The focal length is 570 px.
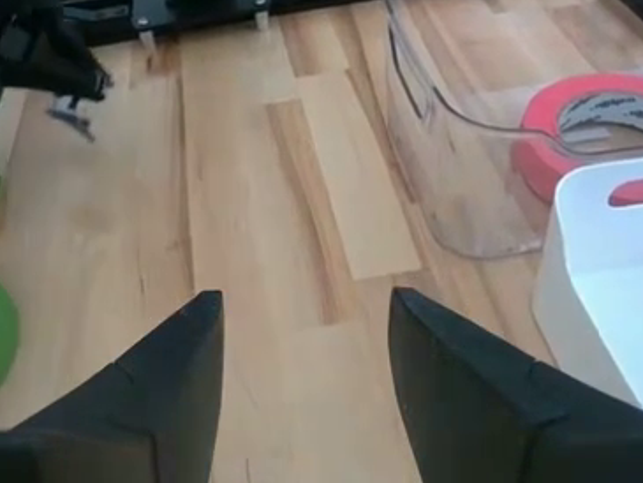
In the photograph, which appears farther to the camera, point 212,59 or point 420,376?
point 212,59

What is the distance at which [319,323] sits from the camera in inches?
12.57

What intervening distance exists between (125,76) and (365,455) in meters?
0.36

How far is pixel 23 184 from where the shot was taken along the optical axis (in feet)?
1.30

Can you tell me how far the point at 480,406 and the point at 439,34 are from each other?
471 millimetres

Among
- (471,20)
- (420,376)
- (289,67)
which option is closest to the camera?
(420,376)

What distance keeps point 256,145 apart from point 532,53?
23.9 centimetres

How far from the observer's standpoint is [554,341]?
30.1cm

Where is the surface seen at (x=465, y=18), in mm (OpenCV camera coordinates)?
(125, -196, 510)

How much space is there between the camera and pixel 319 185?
1.264 ft

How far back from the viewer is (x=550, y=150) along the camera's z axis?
1.131 feet

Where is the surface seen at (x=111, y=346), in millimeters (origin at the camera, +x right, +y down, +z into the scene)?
(-118, 59, 312)

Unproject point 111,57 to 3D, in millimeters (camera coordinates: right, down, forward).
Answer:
(-190, -167, 494)

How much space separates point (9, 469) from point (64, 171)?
1.349ft

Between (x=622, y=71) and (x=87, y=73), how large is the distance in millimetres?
397

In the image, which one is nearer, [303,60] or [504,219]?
[504,219]

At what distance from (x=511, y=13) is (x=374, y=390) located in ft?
1.24

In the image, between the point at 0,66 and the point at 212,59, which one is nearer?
the point at 0,66

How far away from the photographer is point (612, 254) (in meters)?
0.32

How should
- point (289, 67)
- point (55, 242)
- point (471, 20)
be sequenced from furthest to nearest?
point (471, 20)
point (289, 67)
point (55, 242)

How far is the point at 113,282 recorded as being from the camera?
0.34 meters

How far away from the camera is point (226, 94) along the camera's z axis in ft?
1.49

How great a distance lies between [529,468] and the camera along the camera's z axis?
66 mm
